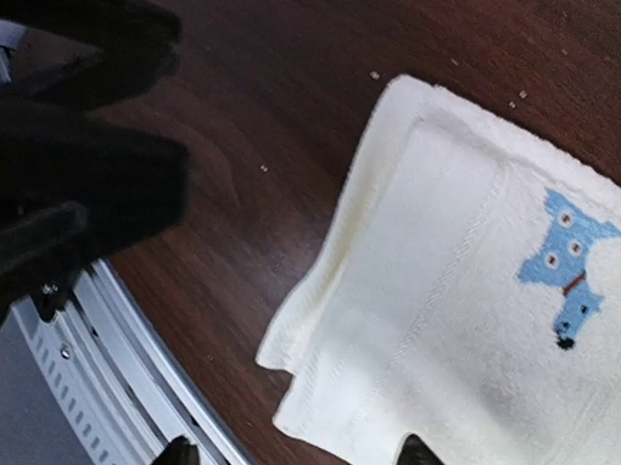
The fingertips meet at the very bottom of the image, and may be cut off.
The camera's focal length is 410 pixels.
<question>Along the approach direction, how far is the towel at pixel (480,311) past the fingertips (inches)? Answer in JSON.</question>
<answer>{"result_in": 1.8}</answer>
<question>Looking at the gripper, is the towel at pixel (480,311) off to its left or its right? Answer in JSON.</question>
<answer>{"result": "right"}</answer>
